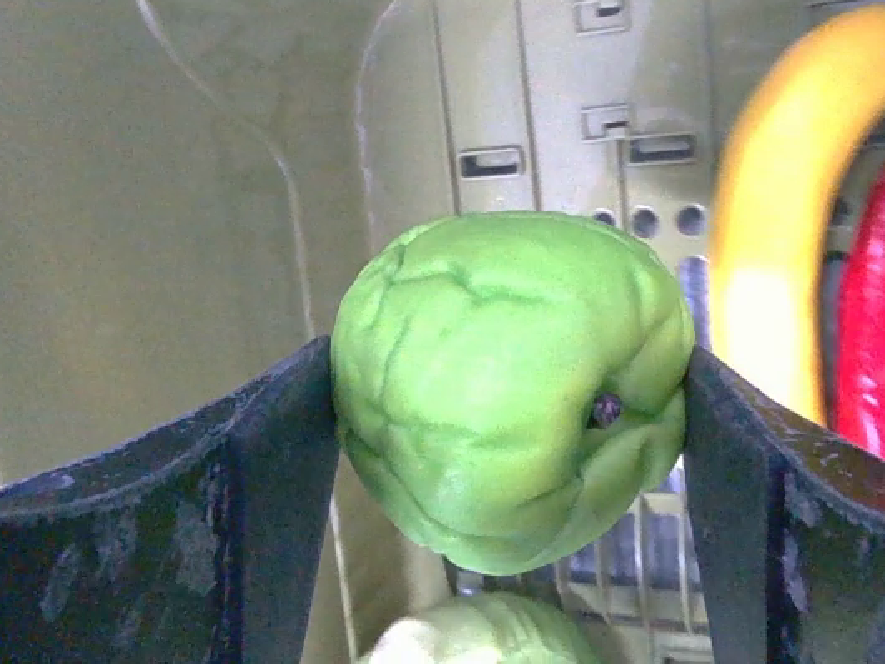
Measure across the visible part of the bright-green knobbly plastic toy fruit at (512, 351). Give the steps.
Physical span ~ 6.0 cm
Edges: (512, 212), (512, 574)
Apparent span = 574 - 212 = 362 px
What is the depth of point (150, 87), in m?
0.192
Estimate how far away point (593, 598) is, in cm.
28.0
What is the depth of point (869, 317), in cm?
21.9
